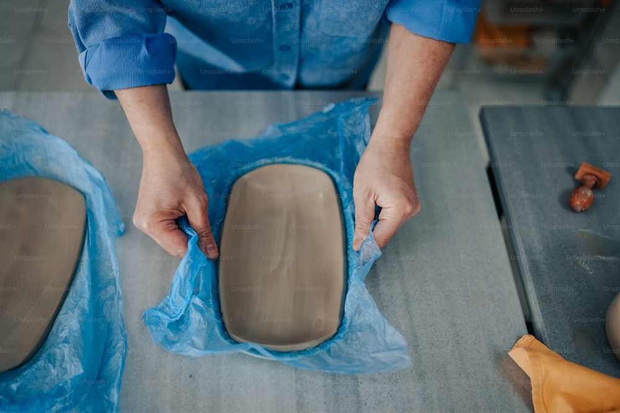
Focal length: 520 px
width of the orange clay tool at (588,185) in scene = 3.8 cm
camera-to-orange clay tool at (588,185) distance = 66.2 cm
